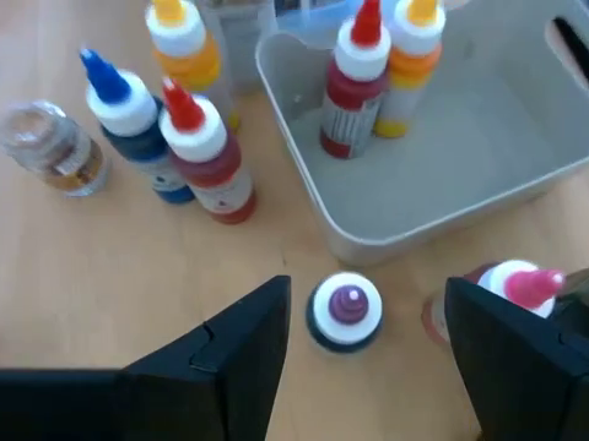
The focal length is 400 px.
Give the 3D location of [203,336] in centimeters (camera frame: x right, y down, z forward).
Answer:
(-1.6, 2.0, 7.1)

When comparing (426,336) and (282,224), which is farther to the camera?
(282,224)

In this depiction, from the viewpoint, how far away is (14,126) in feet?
0.780

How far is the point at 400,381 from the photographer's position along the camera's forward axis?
0.760 ft

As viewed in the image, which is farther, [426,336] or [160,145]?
[426,336]

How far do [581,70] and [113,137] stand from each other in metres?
0.354

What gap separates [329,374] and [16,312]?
0.196 metres

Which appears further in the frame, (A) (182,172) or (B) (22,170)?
(B) (22,170)

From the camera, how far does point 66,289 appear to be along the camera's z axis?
0.262 meters

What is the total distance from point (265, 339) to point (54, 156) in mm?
221

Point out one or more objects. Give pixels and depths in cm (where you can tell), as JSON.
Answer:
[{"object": "purple cap", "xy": [346, 310], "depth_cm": 14.8}, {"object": "small glass jar", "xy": [50, 145]}]

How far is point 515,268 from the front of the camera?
156mm

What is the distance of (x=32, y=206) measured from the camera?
283 millimetres

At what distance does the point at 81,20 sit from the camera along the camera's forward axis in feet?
1.117

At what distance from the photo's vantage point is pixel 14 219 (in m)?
0.280

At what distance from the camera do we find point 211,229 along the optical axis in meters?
0.272

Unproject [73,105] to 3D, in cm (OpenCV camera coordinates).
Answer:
(-16.4, -8.6, 31.1)

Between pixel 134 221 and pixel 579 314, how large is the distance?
26.2 cm
